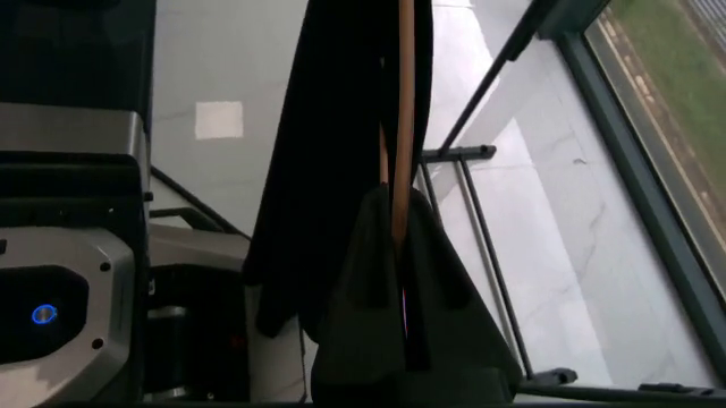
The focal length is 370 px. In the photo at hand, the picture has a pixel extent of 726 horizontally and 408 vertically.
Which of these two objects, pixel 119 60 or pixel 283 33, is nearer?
pixel 119 60

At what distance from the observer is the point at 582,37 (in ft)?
4.953

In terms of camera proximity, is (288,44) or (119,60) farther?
(288,44)

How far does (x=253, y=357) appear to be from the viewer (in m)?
0.701

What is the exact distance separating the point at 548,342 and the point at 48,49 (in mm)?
1239

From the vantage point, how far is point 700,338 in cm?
116.4

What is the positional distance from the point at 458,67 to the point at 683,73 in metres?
0.722

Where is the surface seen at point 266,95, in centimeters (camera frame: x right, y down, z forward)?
(-32.7, -37.5, 126.5)

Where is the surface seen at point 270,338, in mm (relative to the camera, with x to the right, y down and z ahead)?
(-175, 261, 712)

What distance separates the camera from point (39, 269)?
0.885 feet

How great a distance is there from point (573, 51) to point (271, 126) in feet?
4.171

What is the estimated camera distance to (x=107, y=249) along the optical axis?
0.945 ft

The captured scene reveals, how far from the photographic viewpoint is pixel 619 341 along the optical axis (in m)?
1.105

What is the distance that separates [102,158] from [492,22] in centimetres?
173.0

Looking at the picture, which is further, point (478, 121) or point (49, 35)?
point (478, 121)

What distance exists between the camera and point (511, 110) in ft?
4.657

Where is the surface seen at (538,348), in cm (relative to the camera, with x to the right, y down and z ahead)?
(51.2, 41.7, 105.2)

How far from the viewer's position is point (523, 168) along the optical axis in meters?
1.313

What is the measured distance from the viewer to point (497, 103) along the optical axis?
142.0 centimetres

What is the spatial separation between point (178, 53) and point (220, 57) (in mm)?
136

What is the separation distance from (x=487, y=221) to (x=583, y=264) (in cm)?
34.8
